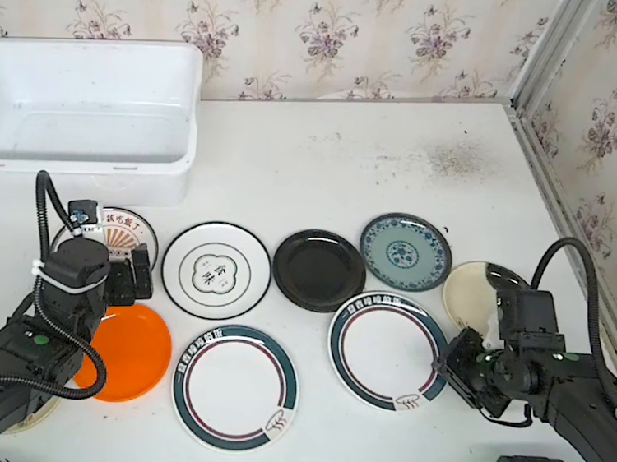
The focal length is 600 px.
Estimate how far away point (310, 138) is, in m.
1.187
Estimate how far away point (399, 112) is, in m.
1.250
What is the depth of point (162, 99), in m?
1.211
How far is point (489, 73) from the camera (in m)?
1.258
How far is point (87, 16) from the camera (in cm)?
115.8
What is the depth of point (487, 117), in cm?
123.8
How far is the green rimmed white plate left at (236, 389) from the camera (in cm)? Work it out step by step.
Actual span ≈ 17.8 cm
Edges: (190, 343), (282, 435)
Span in the image = √((282 − 190)² + (435 − 343)²) = 130 px
Depth = focal length × actual span ÷ span in the image = 600 × 17.8 ÷ 130 = 82.2 cm
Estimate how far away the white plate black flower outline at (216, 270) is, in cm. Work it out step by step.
Actual span ≈ 17.7 cm
Edges: (178, 232), (253, 307)
Span in the image = √((253 − 178)² + (307 − 232)²) = 106 px
Depth = focal length × actual span ÷ span in the image = 600 × 17.7 ÷ 106 = 100.2 cm
